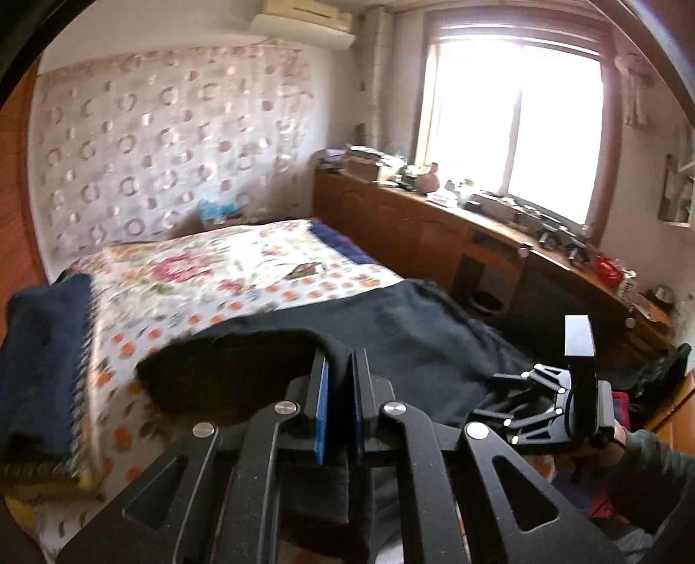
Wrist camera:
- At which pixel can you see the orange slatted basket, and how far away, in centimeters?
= Not in frame
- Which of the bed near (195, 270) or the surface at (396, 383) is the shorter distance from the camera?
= surface at (396, 383)
